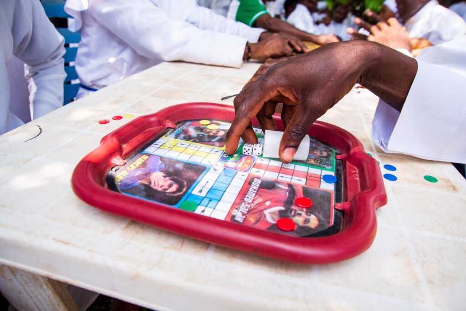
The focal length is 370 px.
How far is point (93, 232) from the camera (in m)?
0.416
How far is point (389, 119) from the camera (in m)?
0.681
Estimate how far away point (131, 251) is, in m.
0.398
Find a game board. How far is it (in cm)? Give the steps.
Location: (235, 185)
Edges: (82, 161), (382, 203)
Size in pixels = sqrt((382 - 82)^2 + (203 - 161)^2) = 303 px
Real size ≈ 40.2 cm
Distance from the camera = focal length * real size / size in pixels = 370 * 40.2 / 303 = 49.1 cm
